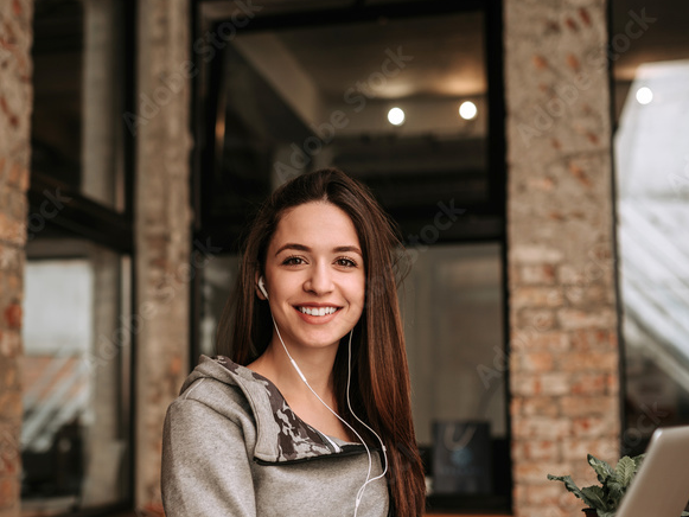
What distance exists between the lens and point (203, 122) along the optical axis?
18.2 ft

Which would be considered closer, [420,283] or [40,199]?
[40,199]

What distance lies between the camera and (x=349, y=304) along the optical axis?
1.88 meters

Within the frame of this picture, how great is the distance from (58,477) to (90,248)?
1.13 m

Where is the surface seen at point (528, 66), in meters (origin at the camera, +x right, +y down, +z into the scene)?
(0.92, -0.96, 5.06)

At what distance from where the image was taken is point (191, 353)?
17.4ft

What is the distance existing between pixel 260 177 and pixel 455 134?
1.10 meters

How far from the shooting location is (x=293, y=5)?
18.2 ft

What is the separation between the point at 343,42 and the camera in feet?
18.2

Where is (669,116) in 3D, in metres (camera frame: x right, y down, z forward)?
(1.64, -0.72, 5.17)

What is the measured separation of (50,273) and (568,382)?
8.28 feet

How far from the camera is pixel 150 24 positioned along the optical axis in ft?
17.7

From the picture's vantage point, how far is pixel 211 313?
544 centimetres

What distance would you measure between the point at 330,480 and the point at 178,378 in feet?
12.0

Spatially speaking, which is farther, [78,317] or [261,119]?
[261,119]

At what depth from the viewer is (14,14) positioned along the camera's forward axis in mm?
3739

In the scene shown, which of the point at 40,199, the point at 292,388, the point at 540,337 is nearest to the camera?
the point at 292,388

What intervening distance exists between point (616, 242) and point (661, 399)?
805 mm

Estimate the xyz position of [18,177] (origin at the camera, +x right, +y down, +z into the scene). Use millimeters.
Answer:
(-1256, -315, 3697)

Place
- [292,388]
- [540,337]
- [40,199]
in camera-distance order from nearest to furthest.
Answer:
1. [292,388]
2. [40,199]
3. [540,337]

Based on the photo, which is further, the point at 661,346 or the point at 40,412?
the point at 661,346

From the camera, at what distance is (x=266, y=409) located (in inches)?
64.8

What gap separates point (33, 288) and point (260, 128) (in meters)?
1.88
